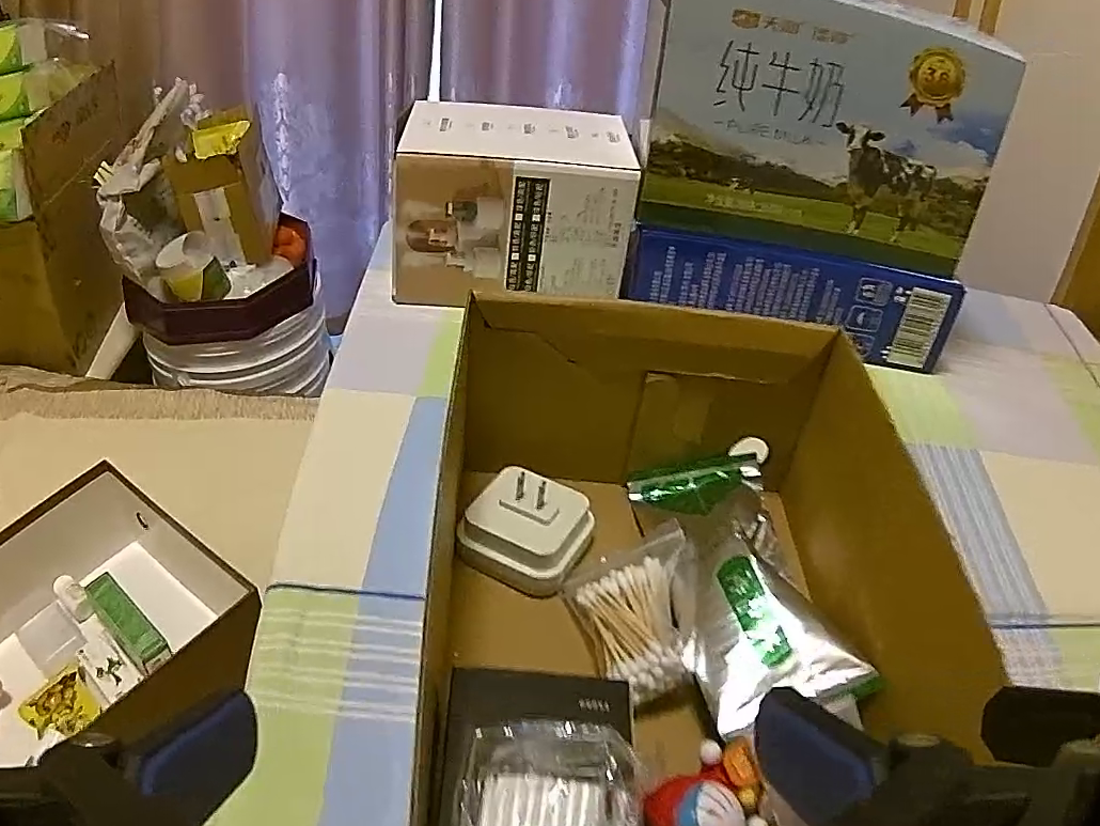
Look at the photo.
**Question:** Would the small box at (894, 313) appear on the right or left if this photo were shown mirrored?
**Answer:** left

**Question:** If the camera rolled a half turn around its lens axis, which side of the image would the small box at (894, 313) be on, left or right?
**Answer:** left

